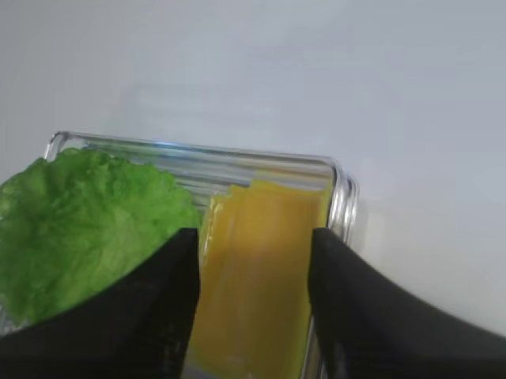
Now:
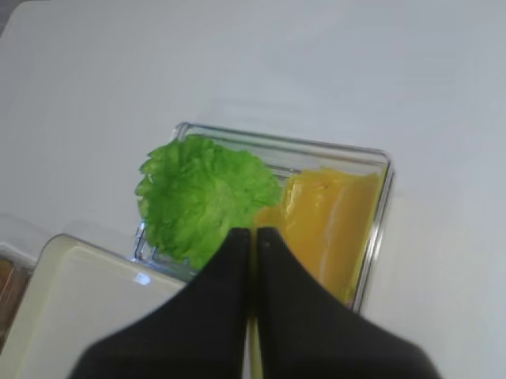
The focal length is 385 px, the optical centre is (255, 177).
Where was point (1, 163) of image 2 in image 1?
out of view
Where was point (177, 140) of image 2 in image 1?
[43, 160]
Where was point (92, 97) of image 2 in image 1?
out of view
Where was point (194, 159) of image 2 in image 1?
[78, 184]
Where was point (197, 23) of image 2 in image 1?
out of view
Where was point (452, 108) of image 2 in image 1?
[448, 65]
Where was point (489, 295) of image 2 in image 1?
out of view
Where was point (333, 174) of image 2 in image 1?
[269, 189]
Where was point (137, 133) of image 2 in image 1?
[45, 148]
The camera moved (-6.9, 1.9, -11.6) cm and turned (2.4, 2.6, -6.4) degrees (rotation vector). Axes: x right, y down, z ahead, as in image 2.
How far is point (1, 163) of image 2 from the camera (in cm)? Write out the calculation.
Match in image 1: out of view, so can't triangulate
Estimated depth ≈ 57.9 cm
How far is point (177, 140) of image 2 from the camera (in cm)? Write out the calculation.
Match in image 1: (43, 160)
Lens distortion: small
Without the rotation = (43, 160) rotated by (-2.4, -2.6, 6.4) degrees = (23, 151)
Disparity in x = 23 - 177 = -154 px
Pixels from centre = 23 - 255 = -232 px
Depth = (focal length × move right - pixels from centre × move ahead) / disparity = (385 × (-6.9) - (-232) × (-11.6)) / (-154) = (-2656.5 - 2691.2) / (-154) = -5347.7 / (-154) = 34.7 cm
